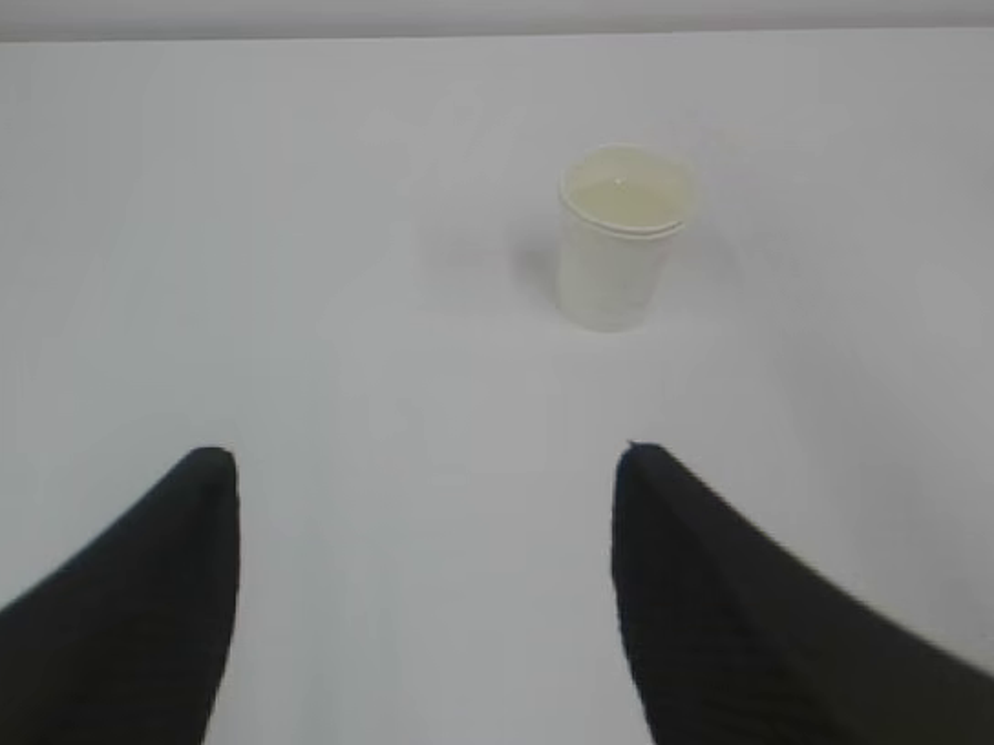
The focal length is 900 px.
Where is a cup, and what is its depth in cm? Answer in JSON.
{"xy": [625, 198], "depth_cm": 49.4}
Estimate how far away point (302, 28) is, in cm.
73.2
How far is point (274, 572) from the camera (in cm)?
39.6
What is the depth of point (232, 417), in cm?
45.6
